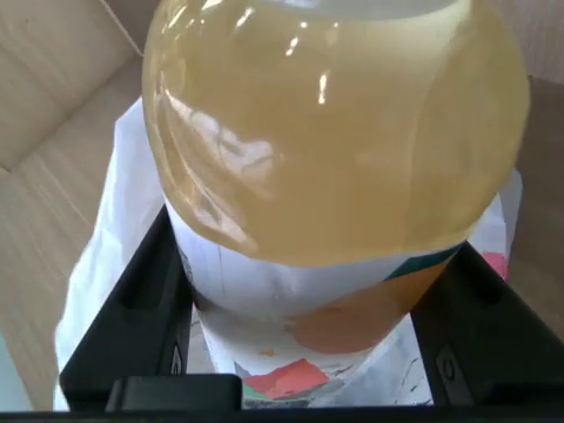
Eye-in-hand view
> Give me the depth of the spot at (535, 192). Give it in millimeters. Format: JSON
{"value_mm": 281}
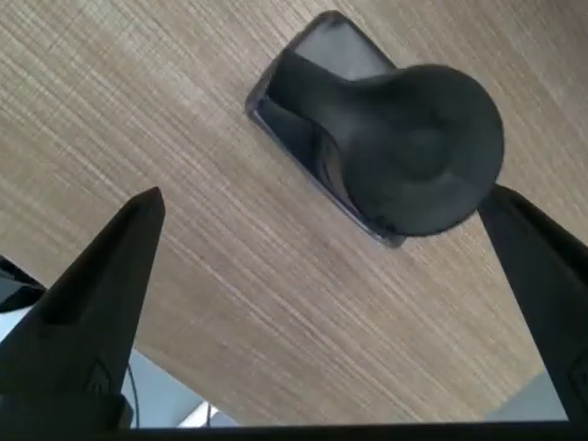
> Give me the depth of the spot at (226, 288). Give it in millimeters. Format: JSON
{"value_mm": 218}
